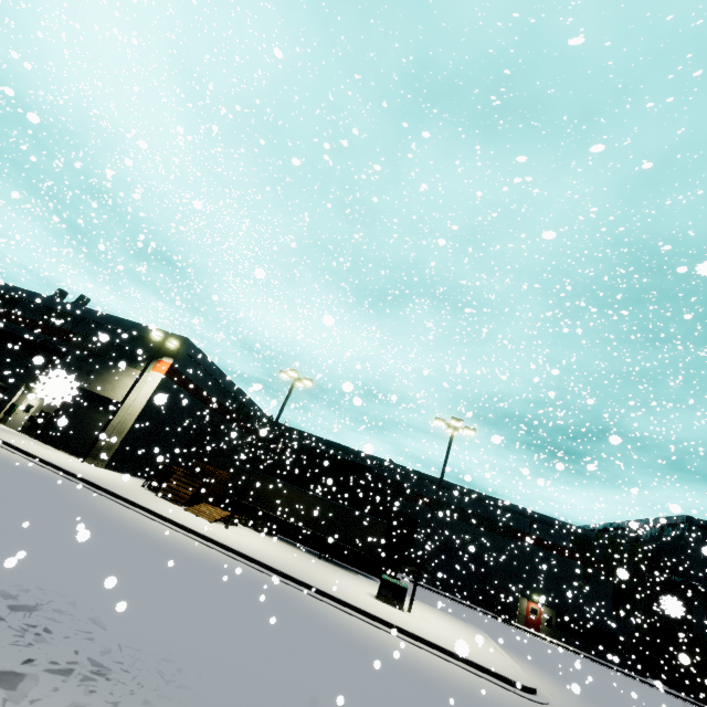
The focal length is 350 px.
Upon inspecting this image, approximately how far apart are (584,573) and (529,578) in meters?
5.47

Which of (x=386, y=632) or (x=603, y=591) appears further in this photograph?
(x=603, y=591)

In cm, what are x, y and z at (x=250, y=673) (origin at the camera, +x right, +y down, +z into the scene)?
(-187, 579, 640)

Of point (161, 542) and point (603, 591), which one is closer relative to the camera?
point (161, 542)

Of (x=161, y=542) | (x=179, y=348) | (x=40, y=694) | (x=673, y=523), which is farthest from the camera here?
(x=673, y=523)

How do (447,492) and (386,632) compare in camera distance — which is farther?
(447,492)

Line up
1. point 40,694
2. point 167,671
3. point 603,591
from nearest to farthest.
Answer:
1. point 40,694
2. point 167,671
3. point 603,591

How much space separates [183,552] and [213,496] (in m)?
11.4

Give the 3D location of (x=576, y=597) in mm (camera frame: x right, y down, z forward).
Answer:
(22354, 24462, 35500)

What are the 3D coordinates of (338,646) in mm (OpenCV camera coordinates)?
(-403, 7921, 9547)

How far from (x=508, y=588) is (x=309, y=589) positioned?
32.0 m

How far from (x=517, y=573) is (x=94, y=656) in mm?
42221

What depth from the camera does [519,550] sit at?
124 feet

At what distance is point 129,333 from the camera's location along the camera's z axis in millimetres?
30016

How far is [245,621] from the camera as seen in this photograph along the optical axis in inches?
343

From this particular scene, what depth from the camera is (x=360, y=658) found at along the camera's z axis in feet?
30.6

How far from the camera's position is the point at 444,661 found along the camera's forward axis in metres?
12.4

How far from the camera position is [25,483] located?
13.3 m

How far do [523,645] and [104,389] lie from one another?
35470mm

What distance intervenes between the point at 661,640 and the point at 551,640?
51.8ft

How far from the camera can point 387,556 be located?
28.9 metres

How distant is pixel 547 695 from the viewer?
1342 cm

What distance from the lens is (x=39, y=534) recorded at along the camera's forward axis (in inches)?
350
